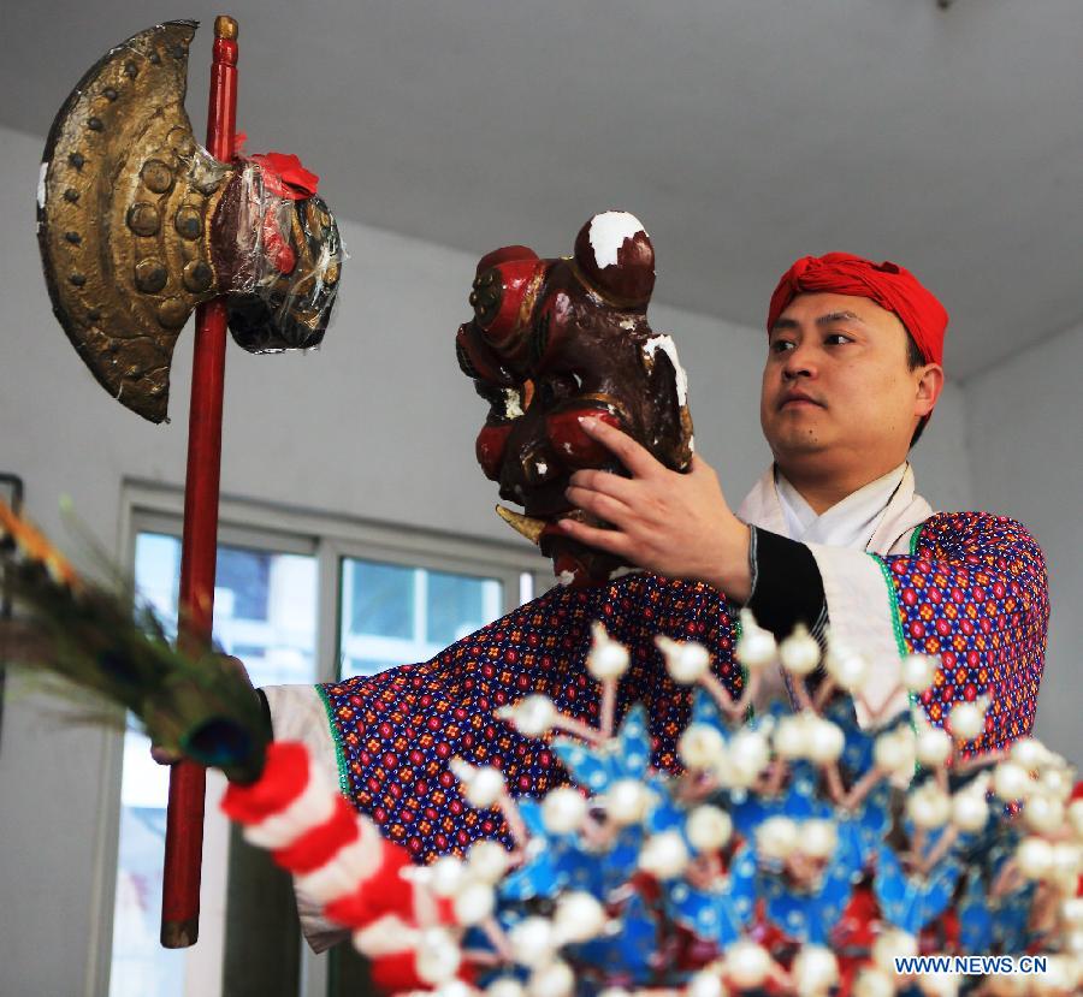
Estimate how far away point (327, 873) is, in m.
0.644
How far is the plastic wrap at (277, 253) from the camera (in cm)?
124.1
